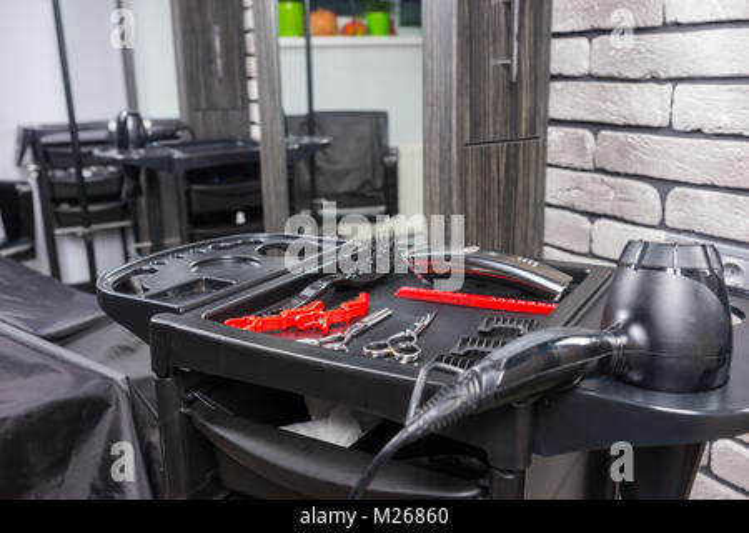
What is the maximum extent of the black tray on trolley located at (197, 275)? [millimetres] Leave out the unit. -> 306
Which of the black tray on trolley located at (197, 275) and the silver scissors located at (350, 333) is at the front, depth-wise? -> silver scissors
